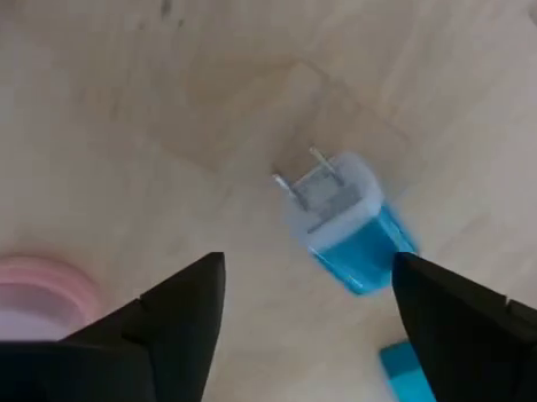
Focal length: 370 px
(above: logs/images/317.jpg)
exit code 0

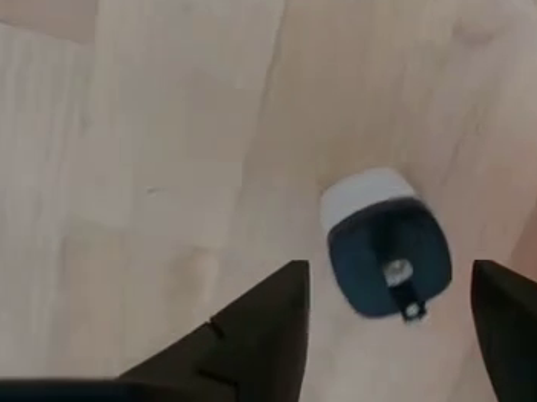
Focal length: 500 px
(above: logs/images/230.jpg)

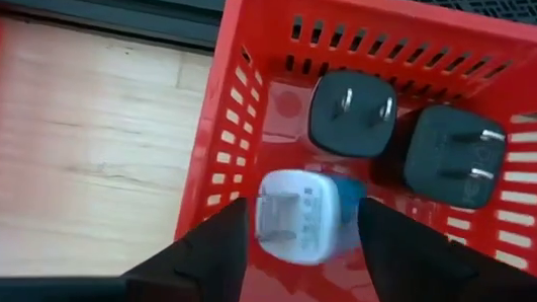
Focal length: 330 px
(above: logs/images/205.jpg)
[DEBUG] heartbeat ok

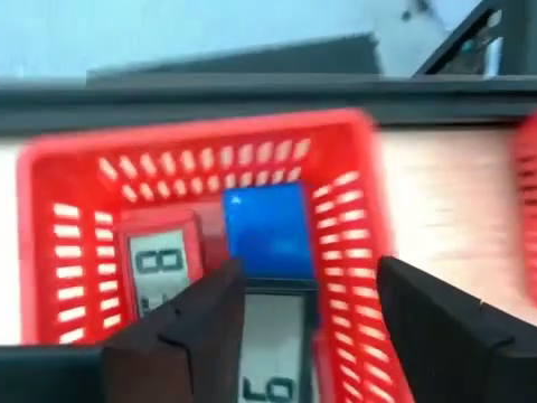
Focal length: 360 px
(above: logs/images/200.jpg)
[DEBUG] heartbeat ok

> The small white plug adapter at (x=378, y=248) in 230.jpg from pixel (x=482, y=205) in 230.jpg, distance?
Around 5.6 centimetres, point to point.
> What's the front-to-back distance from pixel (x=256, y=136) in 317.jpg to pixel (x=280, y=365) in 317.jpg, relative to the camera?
Pixel (x=280, y=365) in 317.jpg sits 7.2 centimetres further back.
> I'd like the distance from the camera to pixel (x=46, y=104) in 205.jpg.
Around 15.0 centimetres.
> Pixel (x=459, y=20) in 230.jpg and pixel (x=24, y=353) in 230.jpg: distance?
It comes to 16.5 centimetres.
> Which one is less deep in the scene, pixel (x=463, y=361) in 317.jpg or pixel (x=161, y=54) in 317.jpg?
Pixel (x=463, y=361) in 317.jpg, I think.
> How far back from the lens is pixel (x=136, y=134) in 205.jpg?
Depth: 14.8 centimetres.
